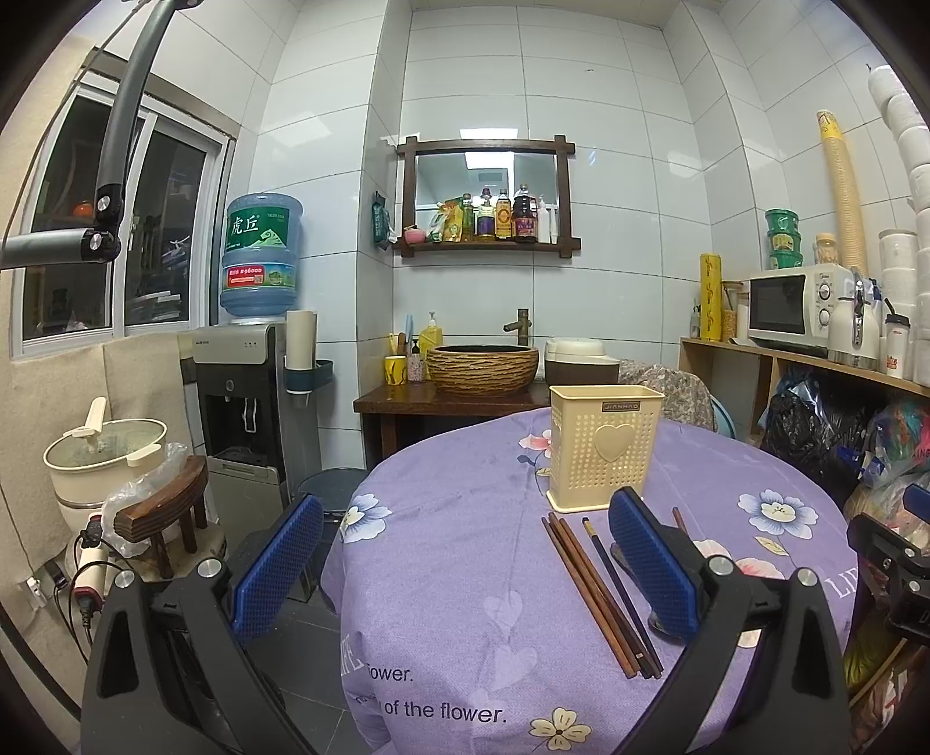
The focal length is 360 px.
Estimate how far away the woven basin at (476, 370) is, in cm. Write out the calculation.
Actual size ≈ 34.5 cm
Edges: (429, 368), (536, 371)
Size in the image = √((536 - 429)² + (371 - 368)²) = 107 px
Depth = focal length × actual size / size in the image = 360 × 34.5 / 107 = 116.1 cm
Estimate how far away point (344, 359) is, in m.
1.125
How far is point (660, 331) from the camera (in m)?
1.399
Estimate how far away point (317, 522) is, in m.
0.106
